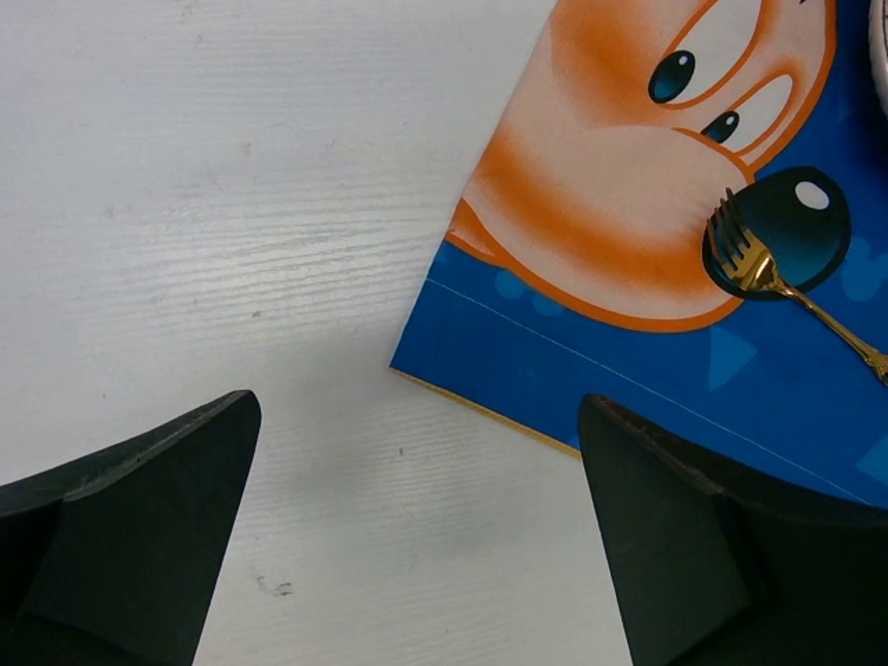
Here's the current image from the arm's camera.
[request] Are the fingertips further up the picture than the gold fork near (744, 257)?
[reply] no
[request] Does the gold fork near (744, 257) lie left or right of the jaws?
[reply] right
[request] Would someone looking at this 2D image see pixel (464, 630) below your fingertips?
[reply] yes
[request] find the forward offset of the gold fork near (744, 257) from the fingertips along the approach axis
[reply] 0.129 m
